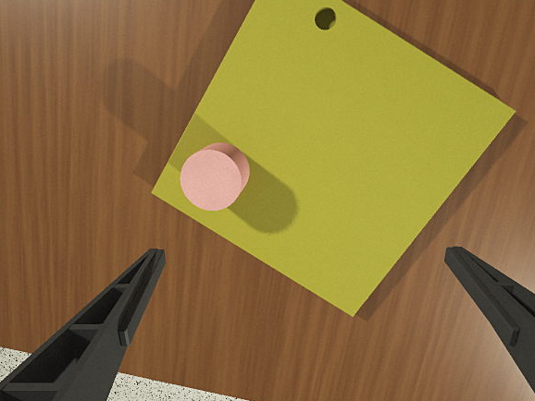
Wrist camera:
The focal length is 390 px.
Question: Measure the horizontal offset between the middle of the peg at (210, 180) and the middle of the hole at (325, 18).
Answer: 123mm

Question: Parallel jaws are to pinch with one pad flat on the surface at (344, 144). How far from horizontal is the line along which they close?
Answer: 90°

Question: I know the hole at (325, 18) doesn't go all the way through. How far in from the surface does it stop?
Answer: 9mm

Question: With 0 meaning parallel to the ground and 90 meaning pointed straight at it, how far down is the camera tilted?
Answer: 72°

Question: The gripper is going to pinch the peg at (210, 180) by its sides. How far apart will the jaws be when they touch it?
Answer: 40mm

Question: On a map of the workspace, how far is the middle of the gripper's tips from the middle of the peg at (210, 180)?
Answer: 64mm

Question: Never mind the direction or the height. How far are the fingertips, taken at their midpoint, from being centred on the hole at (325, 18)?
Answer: 93mm

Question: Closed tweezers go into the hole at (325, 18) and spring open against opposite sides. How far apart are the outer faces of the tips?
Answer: 14mm

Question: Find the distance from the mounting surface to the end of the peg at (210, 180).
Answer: 32mm

